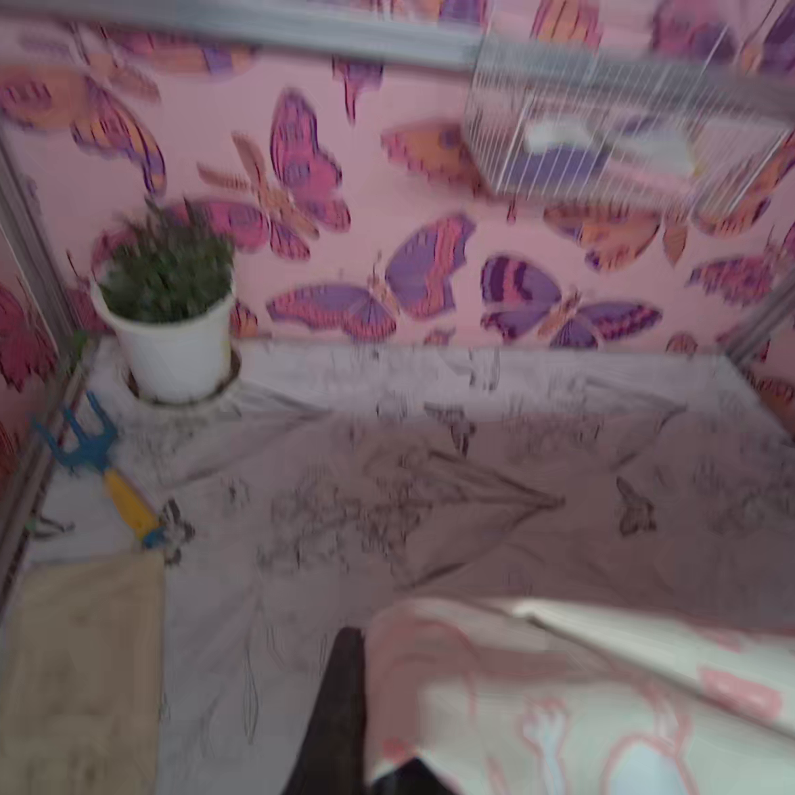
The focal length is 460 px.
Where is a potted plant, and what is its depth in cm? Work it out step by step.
Location: (165, 291)
Endpoints: (92, 297), (232, 305)
Size in pixels = √((232 - 92)² + (305 - 297)²) = 140 px
Real size ≈ 15.7 cm
Distance from the camera = focal length · real size / size in pixels = 460 · 15.7 / 140 = 51.6 cm
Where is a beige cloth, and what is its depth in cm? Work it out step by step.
Location: (74, 751)
Endpoints: (1, 677), (159, 687)
Size in pixels = √((159 - 1)² + (687 - 677)²) = 158 px
Real size ≈ 13.5 cm
Distance from the camera = focal length · real size / size in pixels = 460 · 13.5 / 158 = 39.3 cm
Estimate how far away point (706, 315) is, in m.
0.82
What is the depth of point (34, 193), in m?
0.57
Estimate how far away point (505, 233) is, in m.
0.67
